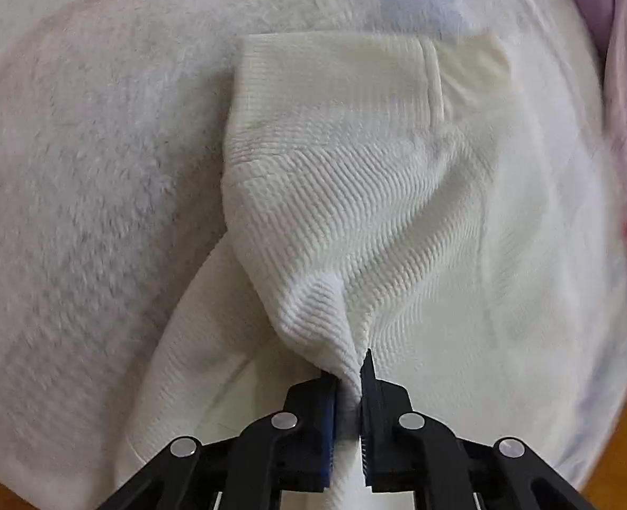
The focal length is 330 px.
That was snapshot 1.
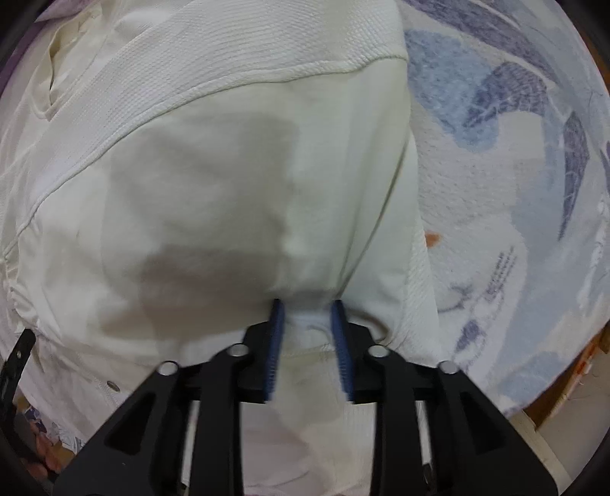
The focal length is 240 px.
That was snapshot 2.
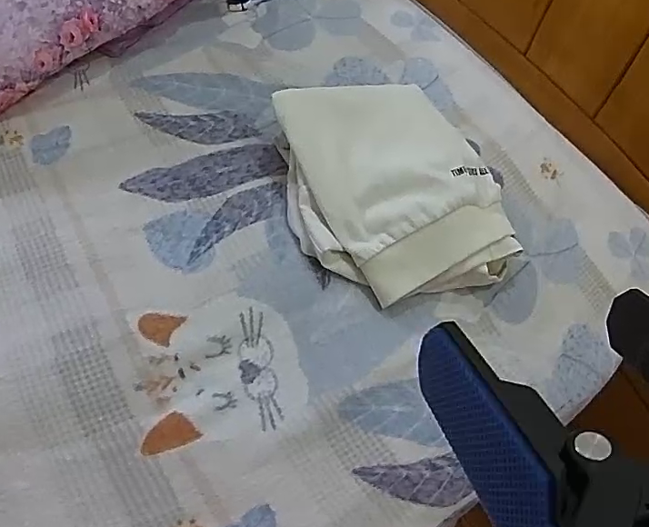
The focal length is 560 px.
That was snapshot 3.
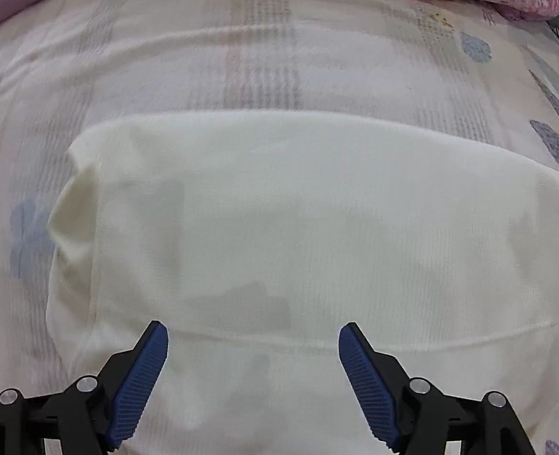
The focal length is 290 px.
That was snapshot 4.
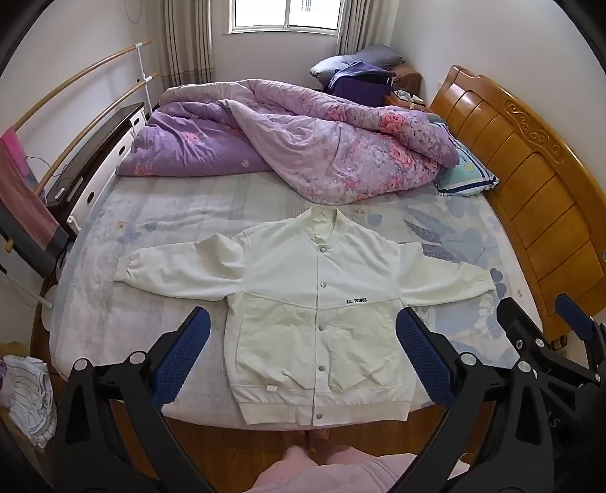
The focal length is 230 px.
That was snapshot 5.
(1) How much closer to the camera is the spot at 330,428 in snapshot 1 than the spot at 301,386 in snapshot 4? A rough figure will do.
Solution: 17 cm.
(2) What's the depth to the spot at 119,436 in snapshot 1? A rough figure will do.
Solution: 12 cm.
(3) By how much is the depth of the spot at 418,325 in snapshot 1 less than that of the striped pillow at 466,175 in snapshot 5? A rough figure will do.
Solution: 81 cm.
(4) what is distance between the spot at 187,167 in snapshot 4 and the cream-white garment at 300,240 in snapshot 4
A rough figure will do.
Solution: 12 cm.
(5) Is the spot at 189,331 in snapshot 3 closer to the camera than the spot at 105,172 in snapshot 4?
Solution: No.
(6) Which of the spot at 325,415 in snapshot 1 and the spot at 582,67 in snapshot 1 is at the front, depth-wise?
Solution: The spot at 325,415 in snapshot 1.
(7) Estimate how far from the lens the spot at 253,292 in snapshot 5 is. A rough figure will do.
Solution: 63 cm.
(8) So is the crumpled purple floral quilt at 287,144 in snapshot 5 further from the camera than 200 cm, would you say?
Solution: No.
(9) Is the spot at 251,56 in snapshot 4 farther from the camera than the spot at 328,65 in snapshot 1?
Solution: Yes.
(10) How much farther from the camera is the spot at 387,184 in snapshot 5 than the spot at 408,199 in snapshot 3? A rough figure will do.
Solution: 14 cm.
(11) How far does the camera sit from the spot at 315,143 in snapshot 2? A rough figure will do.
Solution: 9 cm.
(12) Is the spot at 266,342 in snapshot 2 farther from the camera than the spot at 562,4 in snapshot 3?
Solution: No.
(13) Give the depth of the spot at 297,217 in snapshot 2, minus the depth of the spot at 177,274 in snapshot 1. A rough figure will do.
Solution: -3 cm.
